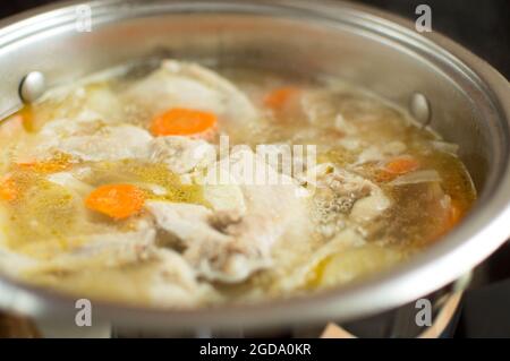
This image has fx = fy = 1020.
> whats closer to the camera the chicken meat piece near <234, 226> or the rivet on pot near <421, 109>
chicken meat piece
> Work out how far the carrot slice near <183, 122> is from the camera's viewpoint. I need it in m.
0.475
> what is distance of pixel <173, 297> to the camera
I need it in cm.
37.0
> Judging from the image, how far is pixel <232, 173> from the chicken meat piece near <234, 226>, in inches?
1.5
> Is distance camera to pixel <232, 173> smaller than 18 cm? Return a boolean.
false
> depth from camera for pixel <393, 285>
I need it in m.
0.343
